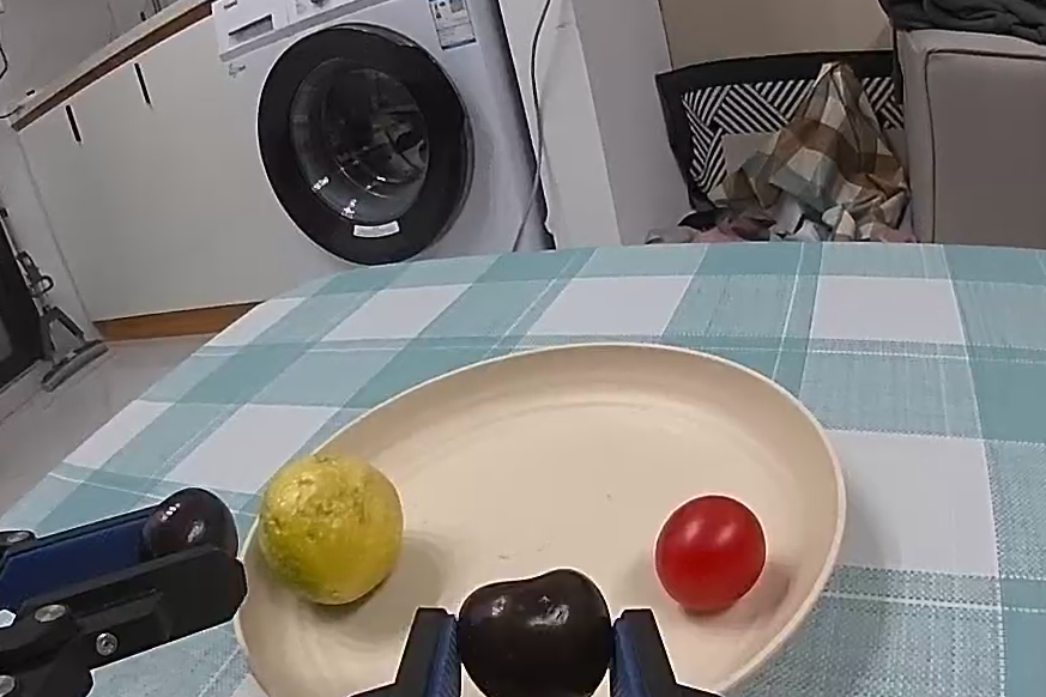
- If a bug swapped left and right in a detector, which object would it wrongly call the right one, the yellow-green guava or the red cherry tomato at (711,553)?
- the yellow-green guava
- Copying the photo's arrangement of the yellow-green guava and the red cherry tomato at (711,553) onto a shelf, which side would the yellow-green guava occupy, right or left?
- left
